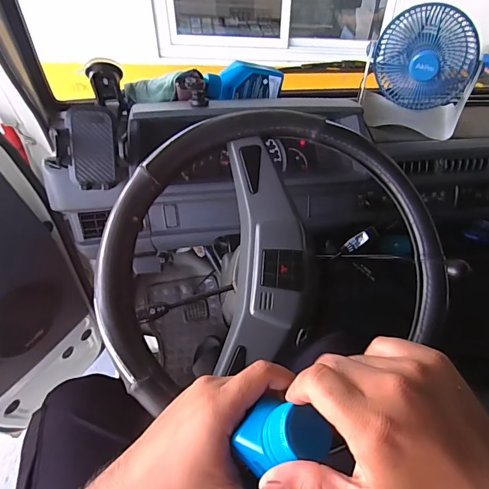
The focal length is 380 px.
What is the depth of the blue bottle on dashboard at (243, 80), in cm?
70.3
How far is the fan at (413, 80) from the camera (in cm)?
70.1
